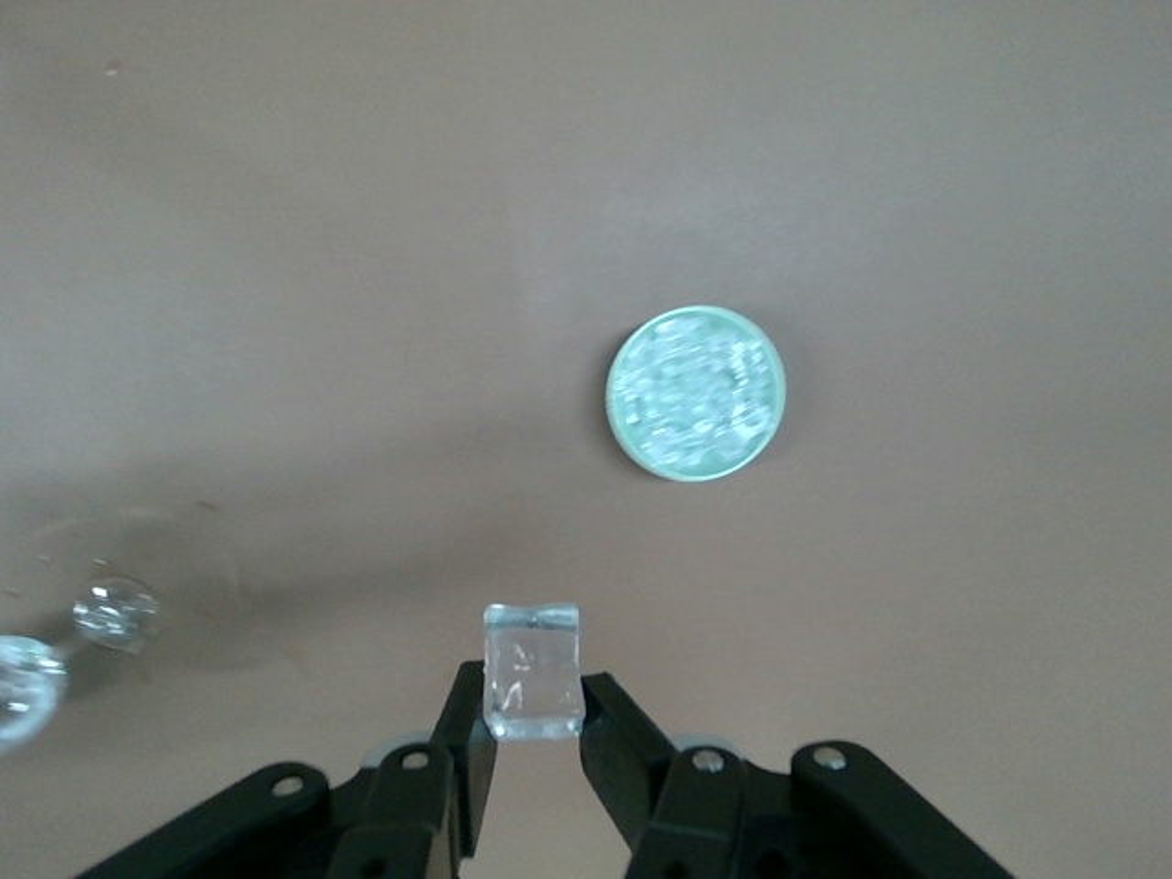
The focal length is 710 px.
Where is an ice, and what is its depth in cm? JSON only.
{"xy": [535, 700], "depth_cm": 14.0}
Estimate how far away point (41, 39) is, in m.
0.553
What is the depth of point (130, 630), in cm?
63.2
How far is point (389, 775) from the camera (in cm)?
11.3
